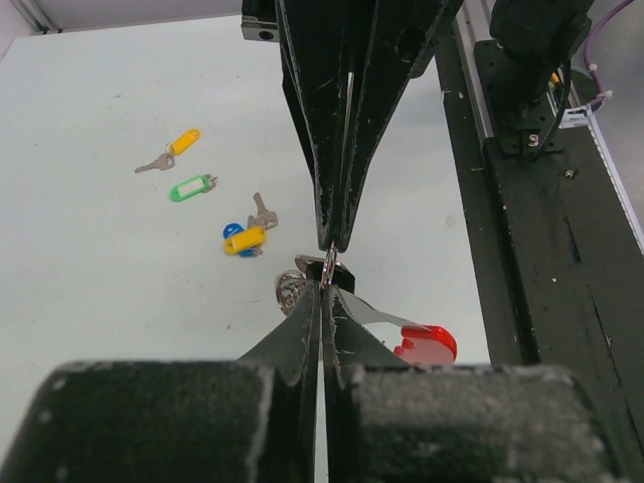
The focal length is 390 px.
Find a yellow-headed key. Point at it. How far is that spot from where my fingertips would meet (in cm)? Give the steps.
Where the fingertips would meet: pixel (320, 291), depth ≈ 14.9 cm
Yellow-headed key: pixel (252, 236), depth ≈ 43.0 cm
Ahead = object depth − fingertip depth = 43.0 − 14.9 = 28.1 cm
Right of the fingertips ≈ -7.8 cm
Down from the fingertips ≈ -2.6 cm
Straight-line distance = √(ahead² + right² + down²) = √(28.1² + (-7.8)² + (-2.6)²) = 29.3 cm
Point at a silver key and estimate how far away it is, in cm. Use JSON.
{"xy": [164, 161], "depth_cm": 50.7}
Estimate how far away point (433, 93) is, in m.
0.520
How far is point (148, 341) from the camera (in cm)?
39.7
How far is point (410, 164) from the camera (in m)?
0.468
